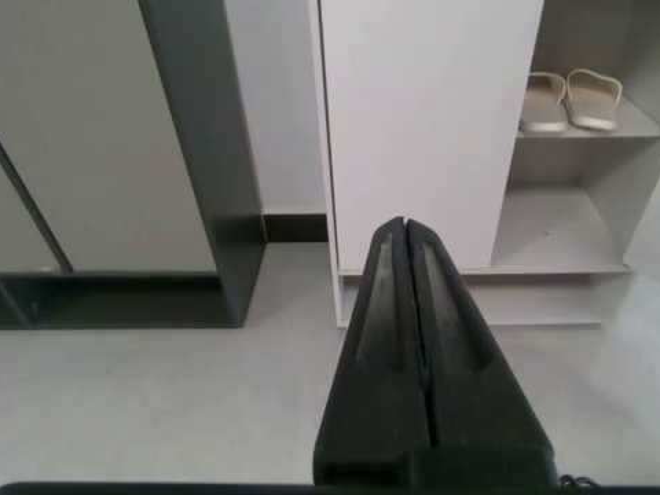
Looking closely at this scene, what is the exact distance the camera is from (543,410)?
699 millimetres

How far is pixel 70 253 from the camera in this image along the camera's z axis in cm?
75.6

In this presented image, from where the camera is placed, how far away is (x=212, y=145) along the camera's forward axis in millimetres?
709

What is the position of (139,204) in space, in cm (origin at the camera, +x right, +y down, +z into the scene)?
(-27.0, -6.1, 68.5)

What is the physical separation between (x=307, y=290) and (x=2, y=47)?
0.56 m

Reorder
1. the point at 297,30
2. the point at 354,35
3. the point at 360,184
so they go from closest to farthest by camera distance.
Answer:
the point at 354,35
the point at 360,184
the point at 297,30

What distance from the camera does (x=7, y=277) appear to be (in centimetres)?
81.2

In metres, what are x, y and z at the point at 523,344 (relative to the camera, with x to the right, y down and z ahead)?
(0.341, 0.171, 0.788)

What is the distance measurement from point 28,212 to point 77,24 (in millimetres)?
307

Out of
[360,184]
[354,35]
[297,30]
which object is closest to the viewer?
[354,35]

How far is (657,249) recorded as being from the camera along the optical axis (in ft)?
2.15

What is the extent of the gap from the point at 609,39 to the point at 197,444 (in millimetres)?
925

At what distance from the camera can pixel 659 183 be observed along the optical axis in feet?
2.02

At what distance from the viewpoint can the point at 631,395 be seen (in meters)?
0.71

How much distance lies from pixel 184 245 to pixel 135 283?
0.773 feet

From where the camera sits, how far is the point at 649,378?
722 millimetres

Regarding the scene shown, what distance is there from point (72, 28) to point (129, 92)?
0.08m

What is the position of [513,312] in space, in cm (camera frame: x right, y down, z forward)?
(33.1, 11.8, 80.8)

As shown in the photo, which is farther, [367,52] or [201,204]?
[201,204]

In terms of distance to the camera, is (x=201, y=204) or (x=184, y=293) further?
(x=184, y=293)

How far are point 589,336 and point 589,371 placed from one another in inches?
2.98

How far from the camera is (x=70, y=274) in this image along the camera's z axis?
0.78 meters
